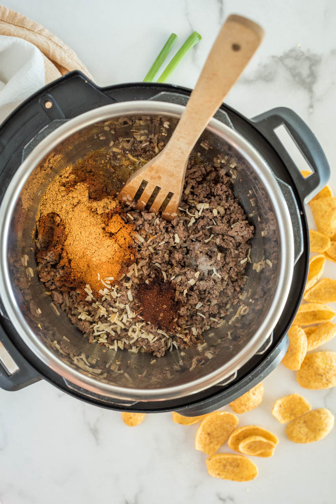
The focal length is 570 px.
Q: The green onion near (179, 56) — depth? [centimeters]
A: 58.6 centimeters
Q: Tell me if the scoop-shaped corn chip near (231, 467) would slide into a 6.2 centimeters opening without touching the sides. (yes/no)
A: Yes
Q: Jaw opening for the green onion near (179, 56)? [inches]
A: 0.3 inches
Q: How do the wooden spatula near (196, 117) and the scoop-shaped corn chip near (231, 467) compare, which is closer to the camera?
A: The wooden spatula
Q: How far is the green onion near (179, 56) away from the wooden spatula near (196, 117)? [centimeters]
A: 18.0 centimeters
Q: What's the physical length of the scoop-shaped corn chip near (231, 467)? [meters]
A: 0.055 meters
